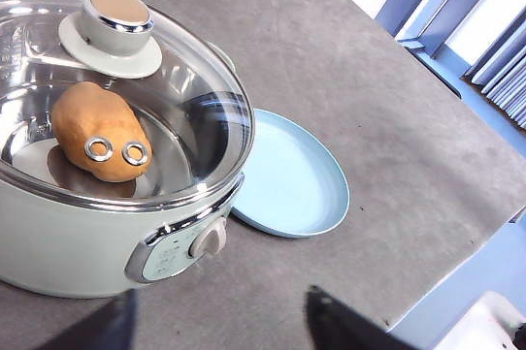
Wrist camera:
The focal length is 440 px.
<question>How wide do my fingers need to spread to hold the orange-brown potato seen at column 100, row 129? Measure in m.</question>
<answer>0.094 metres</answer>
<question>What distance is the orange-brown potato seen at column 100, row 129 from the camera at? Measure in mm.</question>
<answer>357 millimetres</answer>
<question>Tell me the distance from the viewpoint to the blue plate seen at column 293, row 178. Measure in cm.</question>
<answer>56.0 centimetres</answer>
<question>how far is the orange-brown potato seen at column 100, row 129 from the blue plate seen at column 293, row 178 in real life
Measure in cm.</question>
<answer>27.8 centimetres</answer>
